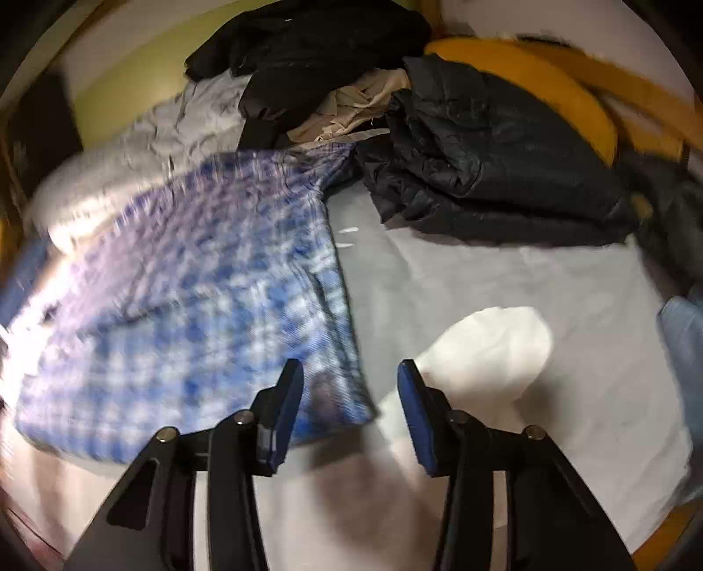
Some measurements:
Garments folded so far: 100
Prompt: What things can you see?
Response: I can see a blue plaid garment, a black puffy jacket, other dark and beige clothing, a pale sheet and two black gripper fingers.

Prompt: Depth reading at the point at (333, 383), in mm? Roughly is fine. Answer in a sentence.
Response: The camera sees the point at (333, 383) at a depth of 148 mm.

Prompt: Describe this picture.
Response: A two-fingered gripper is held over a pale sheet where a blue plaid garment is laid out, with dark clothes piled behind it.

Prompt: Tell me which of the plaid shirt at (184, 281) and the bedsheet at (505, 299) sits nearer to the lens. Answer in a sentence.
Response: Of the two, the plaid shirt at (184, 281) and the bedsheet at (505, 299), the one nearest the camera is the bedsheet.

Prompt: Estimate how far from the lens the point at (514, 163) is. Use mm. Roughly is fine. Answer in a sentence.
Response: From the lens, the point at (514, 163) is about 157 mm away.

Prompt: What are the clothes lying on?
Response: A pale sheet, probably on a bed.

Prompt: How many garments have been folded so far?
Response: 100 garments.

Prompt: Work out how far the point at (319, 301) is from the camera's viewpoint. Use mm. Roughly is fine. Answer in a sentence.
Response: The point at (319, 301) sits 186 mm from the camera.

